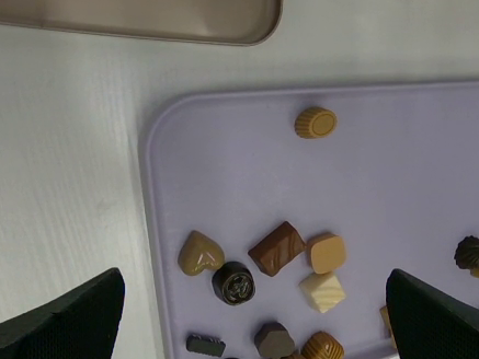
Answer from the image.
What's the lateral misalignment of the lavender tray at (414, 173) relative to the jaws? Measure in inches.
right: 4.7 in
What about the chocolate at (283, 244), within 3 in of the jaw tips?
no
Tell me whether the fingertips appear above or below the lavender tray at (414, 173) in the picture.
below
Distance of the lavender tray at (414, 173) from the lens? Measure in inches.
13.0 in
